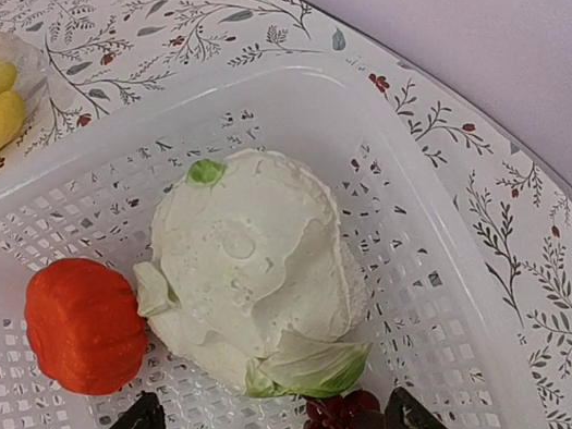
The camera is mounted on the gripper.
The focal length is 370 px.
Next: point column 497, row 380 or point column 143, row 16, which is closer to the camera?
Point column 497, row 380.
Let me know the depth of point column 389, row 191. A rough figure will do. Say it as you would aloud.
Fifteen centimetres.
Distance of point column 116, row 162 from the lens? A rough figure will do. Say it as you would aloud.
Sixteen centimetres.
